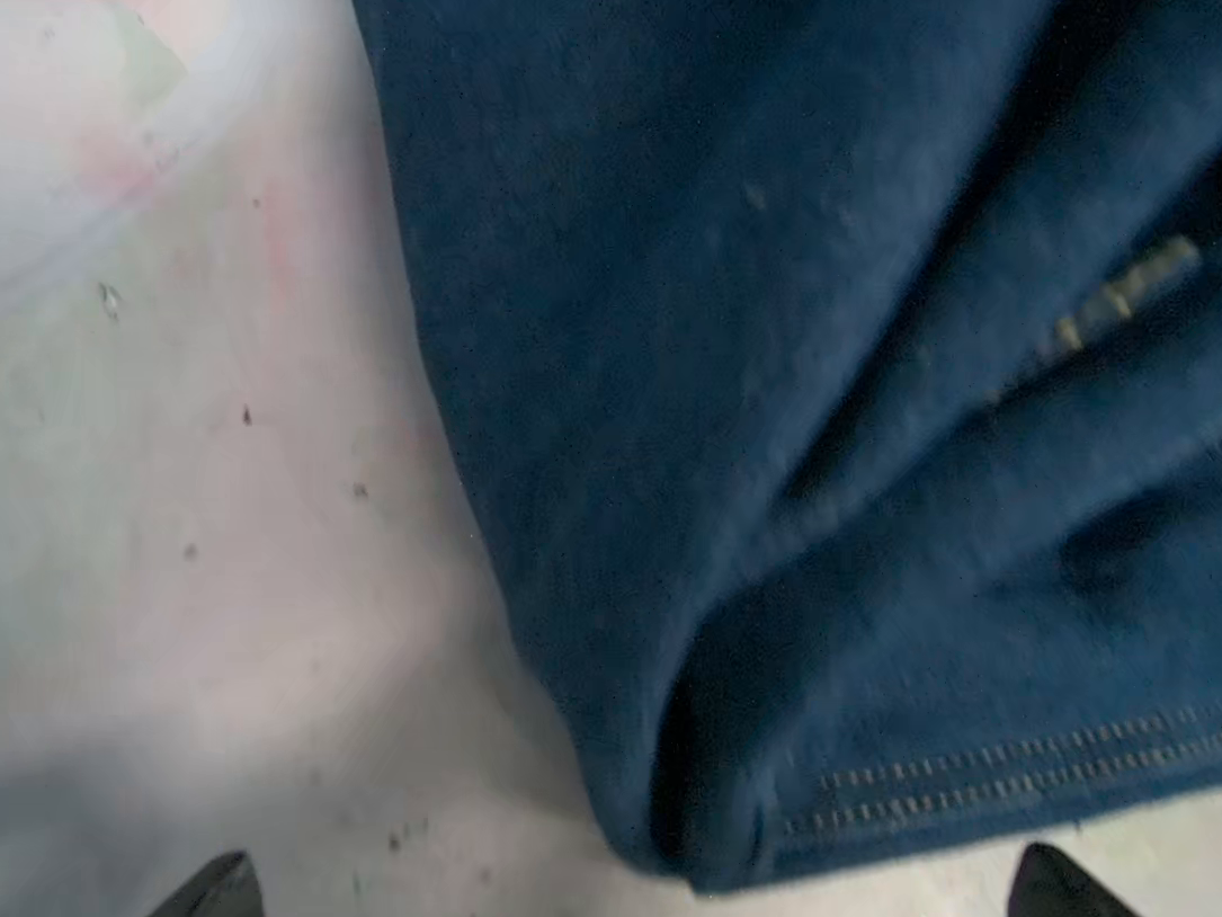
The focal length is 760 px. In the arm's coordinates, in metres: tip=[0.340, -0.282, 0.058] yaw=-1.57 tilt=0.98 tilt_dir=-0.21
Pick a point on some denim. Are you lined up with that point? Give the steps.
Denim: at (939, 59)
Where the gripper would land if it went straight down: (544, 869)
Gap right in the picture ≈ 0.010 m
Gap up in the picture ≈ 0.062 m
Picture right, in the arm's axes = (cos(yaw), sin(yaw)) = (cos(-1.57), sin(-1.57)) = (0.001, -1.000)
Picture up, in the arm's axes = (-sin(yaw), cos(yaw)) = (1.000, 0.001)
Move = gap right × picture right + gap up × picture up = 0.010 × (0.001, -1.000) + 0.062 × (1.000, 0.001) = (0.062, -0.010) m
Goal = tip + move = (0.340, -0.282) + (0.062, -0.010) = (0.402, -0.292) m
Distance to move = √(0.062² + (-0.010)²) = 0.063 m
Lined up (within 0.02 m)? 0.063 ≥ 0.02, so no
